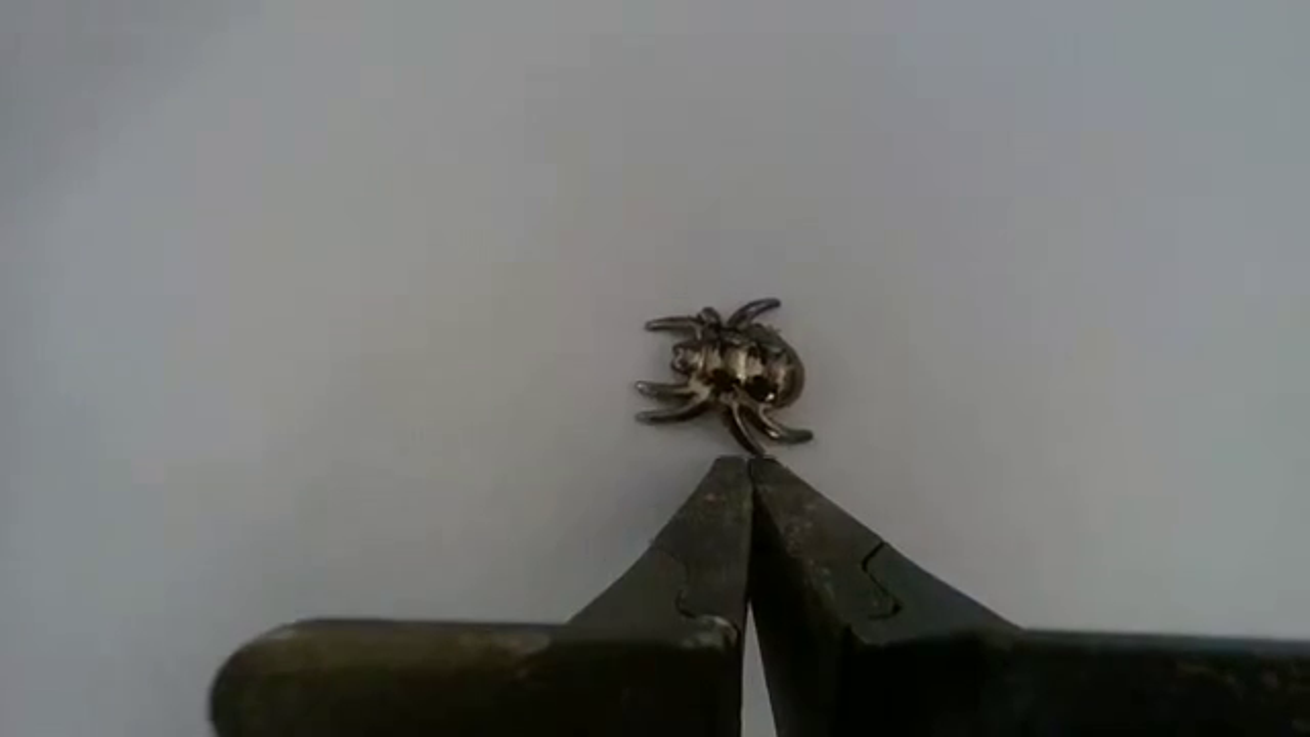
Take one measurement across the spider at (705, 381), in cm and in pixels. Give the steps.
Physical span ~ 2.8 cm
Endpoints: (636, 389), (803, 372)
Span in the image = sqrt((803 - 636)**2 + (389 - 372)**2) = 168 px
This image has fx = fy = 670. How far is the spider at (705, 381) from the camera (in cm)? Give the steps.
Distance from the camera = focal length * physical span / span in the image = 670 * 2.8 / 168 = 11.2 cm
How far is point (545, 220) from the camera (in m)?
0.113
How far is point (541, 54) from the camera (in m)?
0.118
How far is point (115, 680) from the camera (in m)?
0.094
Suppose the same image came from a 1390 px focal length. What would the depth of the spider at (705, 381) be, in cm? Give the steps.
Distance from the camera = focal length * physical span / span in the image = 1390 * 2.8 / 168 = 23.2 cm
